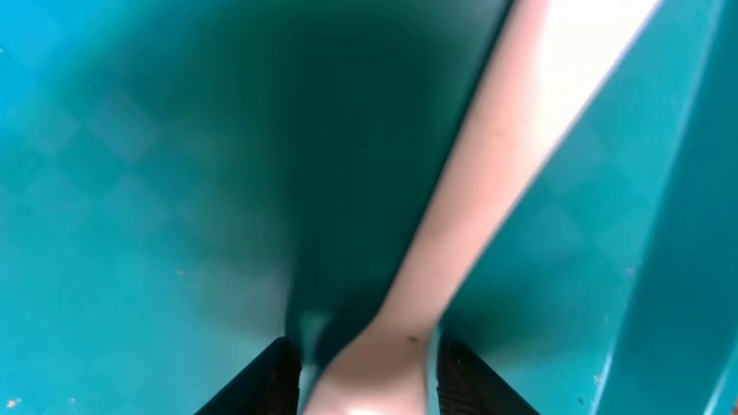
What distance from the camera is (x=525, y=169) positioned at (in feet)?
0.270

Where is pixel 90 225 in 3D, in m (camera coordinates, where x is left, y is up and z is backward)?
(0.063, -0.004, -0.092)

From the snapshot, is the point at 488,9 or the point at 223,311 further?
the point at 223,311

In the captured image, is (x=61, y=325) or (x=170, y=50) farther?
(x=61, y=325)

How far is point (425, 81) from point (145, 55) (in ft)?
0.180

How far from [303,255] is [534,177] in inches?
2.02

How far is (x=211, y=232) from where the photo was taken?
9.1 cm

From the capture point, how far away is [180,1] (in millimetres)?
76

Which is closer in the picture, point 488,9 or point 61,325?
point 488,9

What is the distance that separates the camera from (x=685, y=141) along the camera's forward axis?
0.078 meters

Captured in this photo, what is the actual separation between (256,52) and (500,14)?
0.150 feet

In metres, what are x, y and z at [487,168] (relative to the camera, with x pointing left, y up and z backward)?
(-0.024, 0.008, -0.083)

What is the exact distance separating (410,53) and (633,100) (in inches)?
1.71

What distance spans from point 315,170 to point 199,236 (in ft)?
0.101

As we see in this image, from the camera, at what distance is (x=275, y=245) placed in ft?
0.298

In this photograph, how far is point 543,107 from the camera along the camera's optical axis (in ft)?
0.258

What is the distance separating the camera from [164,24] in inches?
3.07

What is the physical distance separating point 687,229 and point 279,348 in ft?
0.277

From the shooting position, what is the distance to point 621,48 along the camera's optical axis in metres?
0.076

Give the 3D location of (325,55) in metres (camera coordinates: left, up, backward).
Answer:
(0.008, 0.029, -0.078)

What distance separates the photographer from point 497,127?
0.080 meters
